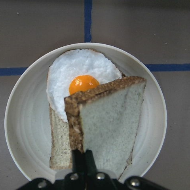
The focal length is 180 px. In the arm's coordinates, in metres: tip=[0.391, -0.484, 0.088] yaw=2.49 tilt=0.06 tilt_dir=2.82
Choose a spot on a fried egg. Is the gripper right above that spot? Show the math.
Fried egg: at (79, 77)
Spot straight below the gripper: (73, 130)
Error right in the image: about 0.005 m
Error up in the image: about 0.072 m
Image right, in the arm's axes = (cos(yaw), sin(yaw)) = (cos(2.49), sin(2.49)) = (-0.795, 0.606)
Image up, in the arm's axes = (-sin(yaw), cos(yaw)) = (-0.606, -0.795)
Move = error right * image right + error up * image up = 0.005 * (-0.795, 0.606) + 0.072 * (-0.606, -0.795) = (-0.048, -0.054) m
Target = tip + move = (0.391, -0.484) + (-0.048, -0.054) = (0.343, -0.538) m
Distance to move = sqrt((-0.048)^2 + (-0.054)^2) = 0.072 m
Lined up (within 0.02 m)? 0.072 >= 0.02, so no
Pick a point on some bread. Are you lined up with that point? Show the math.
Bread: at (111, 118)
Spot straight below the gripper: (73, 130)
Error right in the image: about 0.024 m
Error up in the image: about 0.037 m
Image right, in the arm's axes = (cos(yaw), sin(yaw)) = (cos(2.49), sin(2.49)) = (-0.795, 0.606)
Image up, in the arm's axes = (-sin(yaw), cos(yaw)) = (-0.606, -0.795)
Move = error right * image right + error up * image up = 0.024 * (-0.795, 0.606) + 0.037 * (-0.606, -0.795) = (-0.042, -0.015) m
Target = tip + move = (0.391, -0.484) + (-0.042, -0.015) = (0.349, -0.499) m
Distance to move = sqrt((-0.042)^2 + (-0.015)^2) = 0.045 m
Lined up (within 0.02 m)? 0.045 >= 0.02, so no
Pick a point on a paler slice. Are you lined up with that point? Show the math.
Paler slice: at (59, 151)
Spot straight below the gripper: (73, 130)
Error right in the image: about -0.020 m
Error up in the image: about -0.020 m
Image right, in the arm's axes = (cos(yaw), sin(yaw)) = (cos(2.49), sin(2.49)) = (-0.795, 0.606)
Image up, in the arm's axes = (-sin(yaw), cos(yaw)) = (-0.606, -0.795)
Move = error right * image right + error up * image up = -0.020 * (-0.795, 0.606) + (-0.020) * (-0.606, -0.795) = (0.028, 0.004) m
Target = tip + move = (0.391, -0.484) + (0.028, 0.004) = (0.419, -0.480) m
Distance to move = sqrt(0.028^2 + 0.004^2) = 0.028 m
Lined up (within 0.02 m)? 0.028 >= 0.02, so no
